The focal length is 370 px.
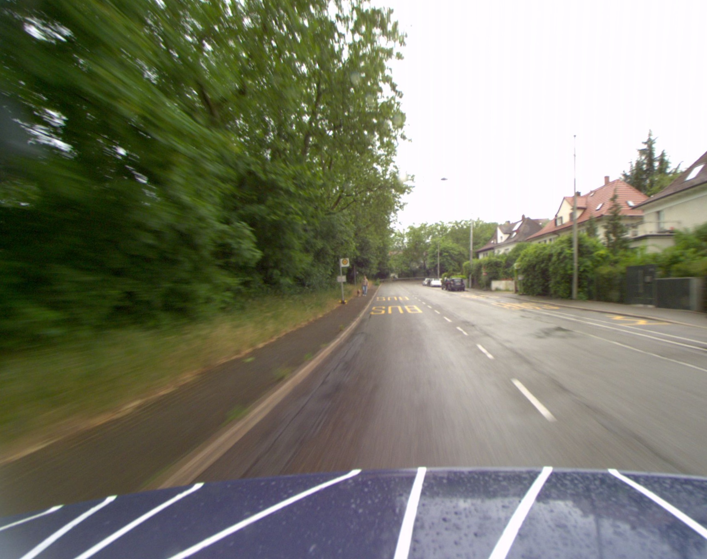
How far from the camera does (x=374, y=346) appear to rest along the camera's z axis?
370 inches

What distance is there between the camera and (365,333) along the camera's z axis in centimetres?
1150

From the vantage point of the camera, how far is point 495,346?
8.42 m

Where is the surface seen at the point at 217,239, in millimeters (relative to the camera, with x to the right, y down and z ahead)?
(-2694, -816, 8445)

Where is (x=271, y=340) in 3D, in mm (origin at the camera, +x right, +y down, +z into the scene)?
(-1826, 1436, 9361)

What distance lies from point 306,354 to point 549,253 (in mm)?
19227

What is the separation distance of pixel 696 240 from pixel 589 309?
9.36m

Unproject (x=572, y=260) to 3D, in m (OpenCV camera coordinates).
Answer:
(12.78, -1.11, 19.60)

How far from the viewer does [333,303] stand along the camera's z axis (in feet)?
60.1

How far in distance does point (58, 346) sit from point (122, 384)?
1.78 metres

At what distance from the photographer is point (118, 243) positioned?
644 centimetres

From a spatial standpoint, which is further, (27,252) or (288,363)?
(288,363)

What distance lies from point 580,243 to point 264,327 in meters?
18.8

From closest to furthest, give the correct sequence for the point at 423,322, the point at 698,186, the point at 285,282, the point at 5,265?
the point at 5,265 < the point at 423,322 < the point at 285,282 < the point at 698,186

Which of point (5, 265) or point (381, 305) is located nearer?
point (5, 265)

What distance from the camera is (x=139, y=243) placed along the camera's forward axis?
7.14m

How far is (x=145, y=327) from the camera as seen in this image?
26.5ft

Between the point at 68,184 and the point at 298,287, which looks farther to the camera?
the point at 298,287

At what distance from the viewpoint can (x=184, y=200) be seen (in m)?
7.36

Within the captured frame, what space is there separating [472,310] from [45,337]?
15445 millimetres

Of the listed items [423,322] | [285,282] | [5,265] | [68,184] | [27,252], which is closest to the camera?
[68,184]

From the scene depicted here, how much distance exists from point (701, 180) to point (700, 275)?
14.8 meters

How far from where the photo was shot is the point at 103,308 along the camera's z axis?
276 inches
